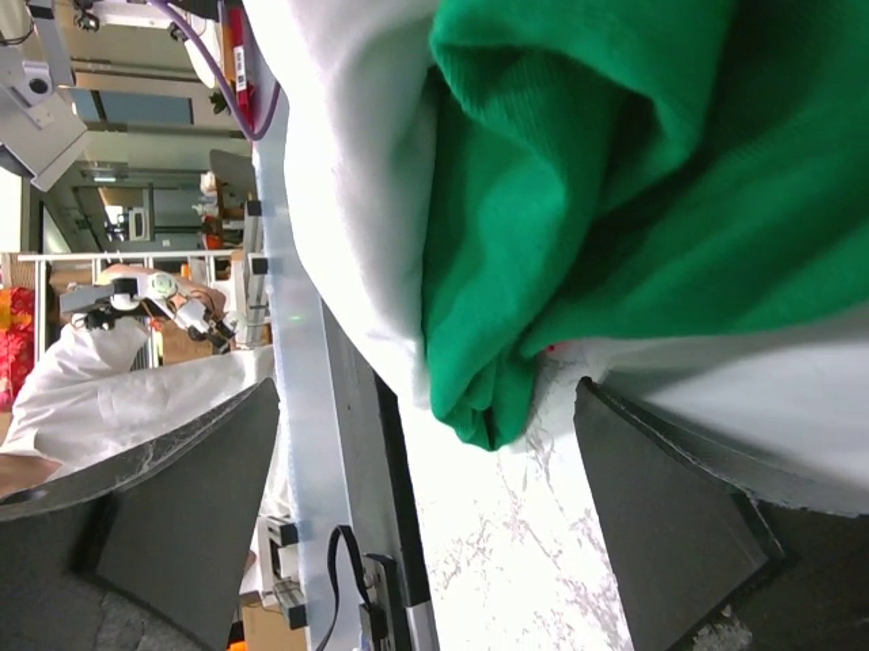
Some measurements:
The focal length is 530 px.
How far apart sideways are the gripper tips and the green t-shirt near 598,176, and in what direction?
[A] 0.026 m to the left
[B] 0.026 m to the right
[B]

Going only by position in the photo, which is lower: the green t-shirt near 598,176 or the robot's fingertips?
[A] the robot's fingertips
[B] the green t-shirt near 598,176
[A]

